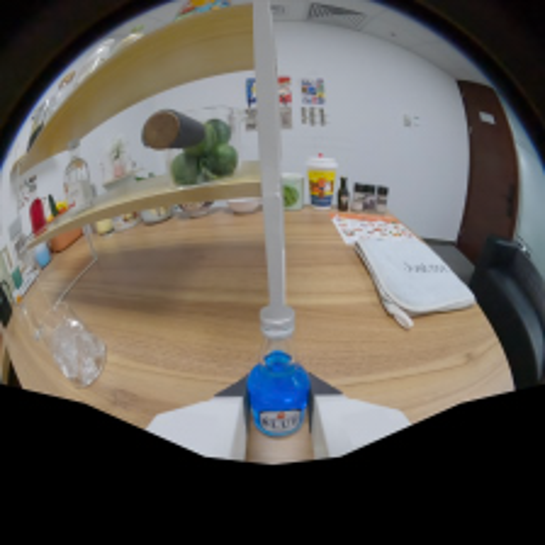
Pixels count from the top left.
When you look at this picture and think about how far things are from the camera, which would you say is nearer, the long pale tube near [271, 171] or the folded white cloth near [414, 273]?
the long pale tube
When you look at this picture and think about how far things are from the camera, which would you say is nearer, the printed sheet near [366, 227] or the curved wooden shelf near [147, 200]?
the curved wooden shelf
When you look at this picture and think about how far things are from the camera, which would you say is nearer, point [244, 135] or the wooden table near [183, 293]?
the wooden table near [183, 293]
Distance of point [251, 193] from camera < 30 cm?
yep
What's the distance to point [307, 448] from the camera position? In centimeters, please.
12.2 cm
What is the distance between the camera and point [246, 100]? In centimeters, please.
138.8 cm
